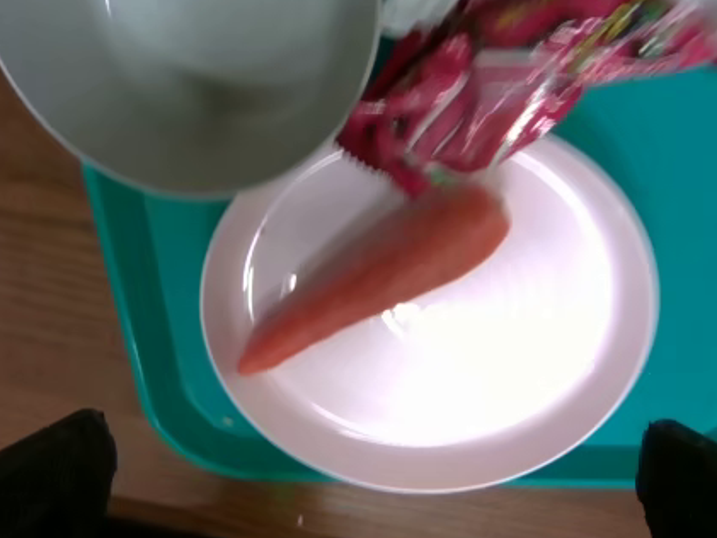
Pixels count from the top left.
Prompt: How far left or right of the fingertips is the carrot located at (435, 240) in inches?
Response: right: 0.8 in

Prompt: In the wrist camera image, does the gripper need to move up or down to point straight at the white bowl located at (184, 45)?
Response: up

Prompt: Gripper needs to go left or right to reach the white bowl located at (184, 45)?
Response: left

